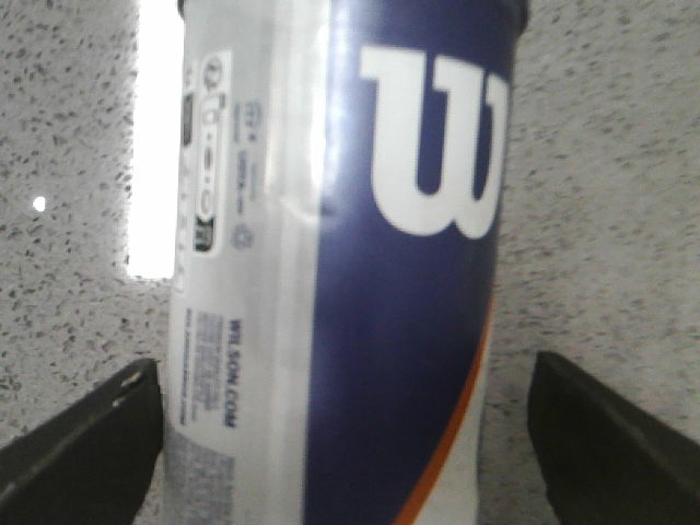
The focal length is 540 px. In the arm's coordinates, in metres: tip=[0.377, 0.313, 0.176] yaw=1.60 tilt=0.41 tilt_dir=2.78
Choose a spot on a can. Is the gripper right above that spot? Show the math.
Can: pixel (346, 120)
Where the gripper would land: (360, 397)
Gap right in the picture ≈ -0.007 m
Gap up in the picture ≈ 0.050 m
Picture right, in the arm's axes = (cos(yaw), sin(yaw)) = (cos(1.60), sin(1.60)) = (-0.029, 1.000)
Picture up, in the arm's axes = (-sin(yaw), cos(yaw)) = (-1.000, -0.029)
Move = gap right × picture right + gap up × picture up = -0.007 × (-0.029, 1.000) + 0.050 × (-1.000, -0.029) = (-0.050, -0.008) m
New position = tip + move = (0.377, 0.313) + (-0.050, -0.008) = (0.327, 0.305) m
Length of the move = √((-0.050)² + (-0.008)²) = 0.051 m
Lined up (within 0.02 m)? 0.051 ≥ 0.02, so no
